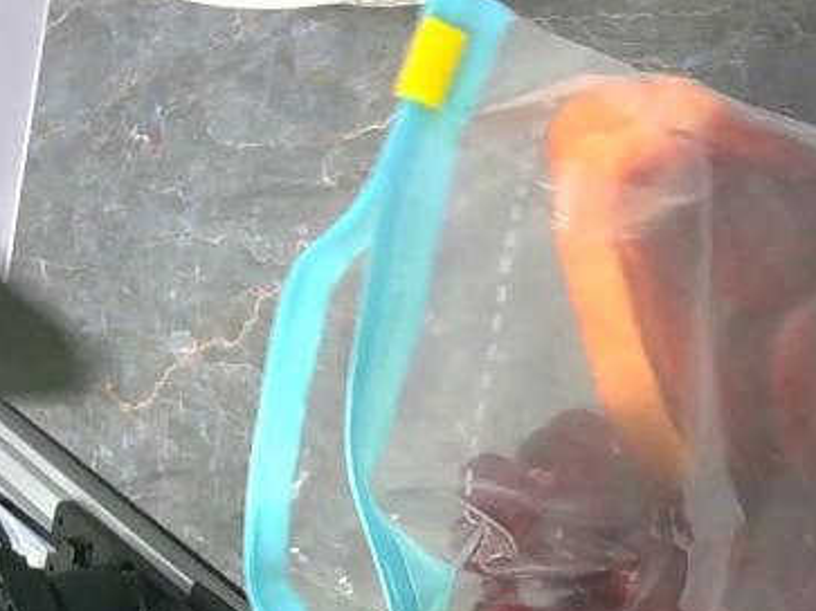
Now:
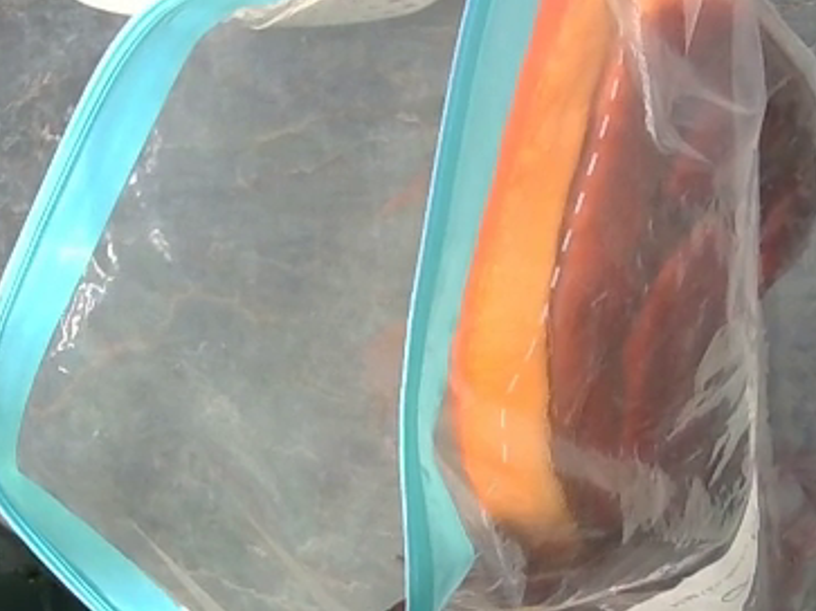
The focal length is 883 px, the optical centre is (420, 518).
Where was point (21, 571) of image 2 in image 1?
[114, 564]
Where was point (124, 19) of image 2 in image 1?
[211, 16]
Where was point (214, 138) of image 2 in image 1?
[300, 136]
